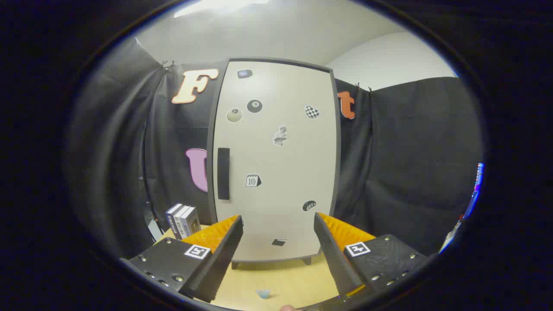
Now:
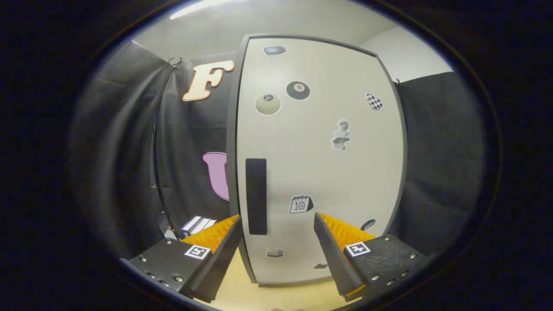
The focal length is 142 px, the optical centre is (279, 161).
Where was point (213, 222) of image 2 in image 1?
[192, 209]
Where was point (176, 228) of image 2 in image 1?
[159, 217]
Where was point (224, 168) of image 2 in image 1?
[203, 162]
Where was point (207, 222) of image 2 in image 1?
[187, 209]
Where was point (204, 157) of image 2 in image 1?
[187, 152]
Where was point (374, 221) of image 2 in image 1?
[314, 202]
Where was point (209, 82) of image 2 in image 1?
[195, 88]
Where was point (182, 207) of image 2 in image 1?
[165, 197]
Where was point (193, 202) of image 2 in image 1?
[175, 192]
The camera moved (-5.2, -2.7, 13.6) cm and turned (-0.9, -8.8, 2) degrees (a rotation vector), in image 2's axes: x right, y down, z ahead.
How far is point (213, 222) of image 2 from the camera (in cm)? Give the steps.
Same point in image 1: (192, 209)
Lens distortion: too large to triangulate
Depth ≈ 54.1 cm
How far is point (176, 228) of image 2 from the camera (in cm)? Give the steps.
Same point in image 1: (159, 217)
Lens distortion: too large to triangulate
Depth ≈ 63.6 cm
